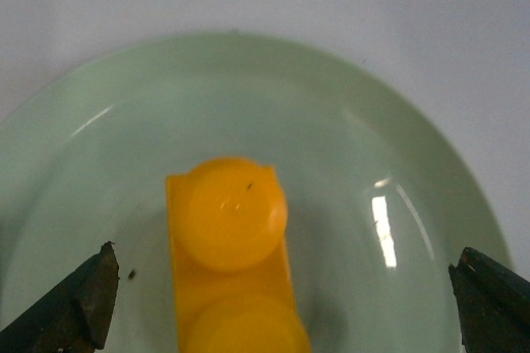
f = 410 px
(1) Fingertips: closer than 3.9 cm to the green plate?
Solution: Nope
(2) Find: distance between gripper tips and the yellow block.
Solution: Roughly 1.5 cm
